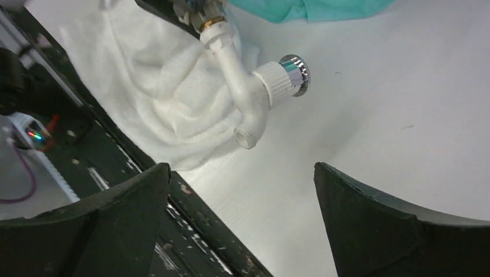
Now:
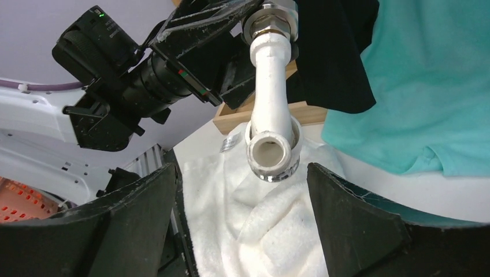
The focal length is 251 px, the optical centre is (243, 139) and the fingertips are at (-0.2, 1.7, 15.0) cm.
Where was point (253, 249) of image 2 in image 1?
[168, 101]
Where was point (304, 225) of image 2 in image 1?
[209, 74]
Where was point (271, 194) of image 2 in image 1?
[176, 52]
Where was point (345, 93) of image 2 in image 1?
out of view
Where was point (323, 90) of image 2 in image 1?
out of view
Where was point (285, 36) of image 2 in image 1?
out of view
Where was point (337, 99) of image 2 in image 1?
out of view
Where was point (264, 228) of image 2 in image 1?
[176, 81]
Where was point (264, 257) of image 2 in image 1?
[180, 105]
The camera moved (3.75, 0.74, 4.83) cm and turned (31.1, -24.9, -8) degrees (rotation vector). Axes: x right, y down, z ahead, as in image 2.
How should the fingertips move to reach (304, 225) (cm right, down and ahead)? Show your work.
Match in image 1: (209, 74)
Lens distortion: small
Without the rotation = (209, 74) rotated by (-31.1, 24.9, 8) degrees = (323, 220)
Shift in x = 323 - 304 = 19 px
Pixels from centre = 323 - 243 = 80 px
Depth = (focal length * move right - pixels from centre * move ahead) / shift = (251 * 3.75 - 80 * 4.83) / 19 = (941.25 - 386.4) / 19 = 554.85 / 19 = 29.2 cm
Right of the camera ~ 7.1 cm
Down from the camera ~ 10.2 cm
From the fingertips = (right, down, depth) - fingertips = (7.1, 10.2, 29.2) - (-0.2, 1.7, 15.0) = (7.3, 8.5, 14.2) cm
Between the fingers? no
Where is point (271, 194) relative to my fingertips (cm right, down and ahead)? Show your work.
Match in image 1: (176, 52)
Lens distortion: small
Without the rotation = (176, 52) rotated by (-31.1, 24.9, 8) degrees = (292, 194)
Shift in x = 292 - 271 = 21 px
Pixels from centre = 292 - 243 = 49 px
Depth = (focal length * move right - pixels from centre * move ahead) / shift = (251 * 3.75 - 49 * 4.83) / 21 = (941.25 - 236.67) / 21 = 704.58 / 21 = 33.6 cm
Right of the camera = (x - centre x) * depth / focal length = (271 - 243) * 33.6 / 251 = 3.7 cm
Down from the camera = (y - centre y) * depth / focal length = (194 - 139) * 33.6 / 251 = 7.4 cm
From the fingertips = (right, down, depth) - fingertips = (3.7, 7.4, 33.6) - (-0.2, 1.7, 15.0) = (3.9, 5.7, 18.6) cm
Between the fingers? no
